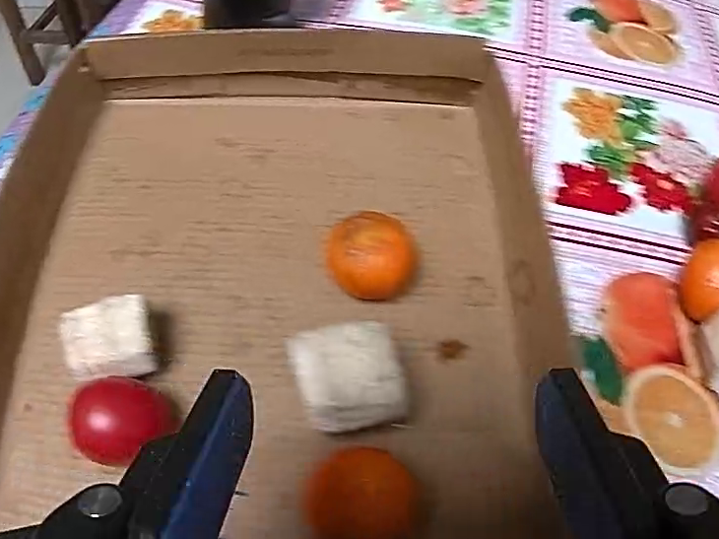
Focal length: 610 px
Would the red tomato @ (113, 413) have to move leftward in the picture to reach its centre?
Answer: no
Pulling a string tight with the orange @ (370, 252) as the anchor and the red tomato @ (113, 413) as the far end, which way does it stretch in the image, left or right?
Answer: left
